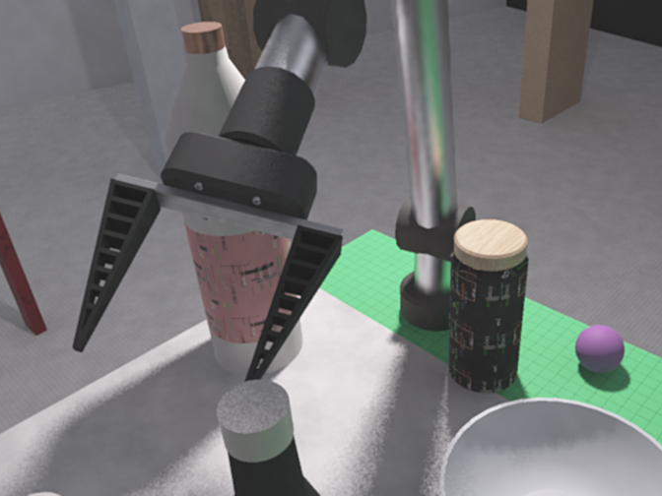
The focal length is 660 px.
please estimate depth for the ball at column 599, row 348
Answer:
56.5 cm
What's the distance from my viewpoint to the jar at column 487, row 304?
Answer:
52.0 cm
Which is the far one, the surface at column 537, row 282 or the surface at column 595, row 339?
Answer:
the surface at column 537, row 282
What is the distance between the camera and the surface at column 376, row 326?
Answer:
67.1 cm
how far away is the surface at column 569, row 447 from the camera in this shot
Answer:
49.7 cm
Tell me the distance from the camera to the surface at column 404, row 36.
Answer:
49.3 cm
